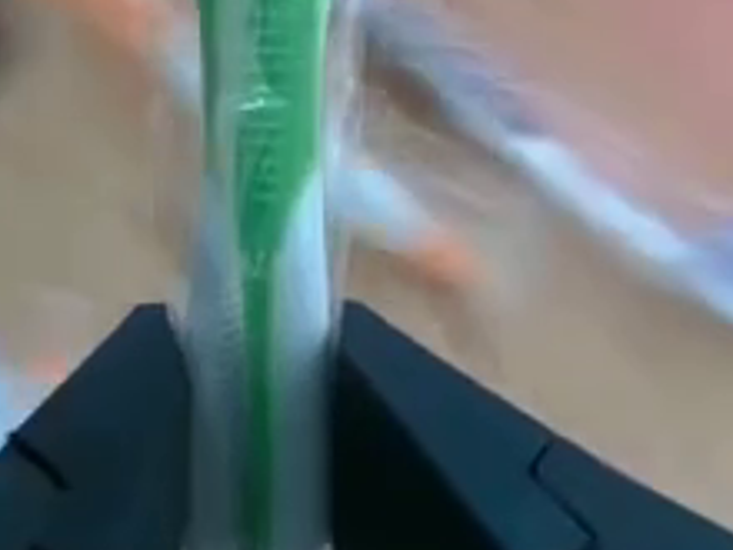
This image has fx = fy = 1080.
- closer: the point at (574, 88) or the wrapped green toothbrush at (261, 18): the wrapped green toothbrush at (261, 18)
- farther target (the point at (118, 285), the point at (694, 541)): the point at (118, 285)
- camera depth of the point at (178, 5): 8.3 inches
- the point at (181, 45) camera depth: 8.1 inches
- the point at (131, 61) range from camera: 8.0 inches
- the point at (191, 101) depth value: 8.0 inches
- straight-line distance the wrapped green toothbrush at (261, 18) to the point at (178, 5): 4.5 inches
- straight-line distance the point at (118, 285) to the point at (694, 541): 5.4 inches
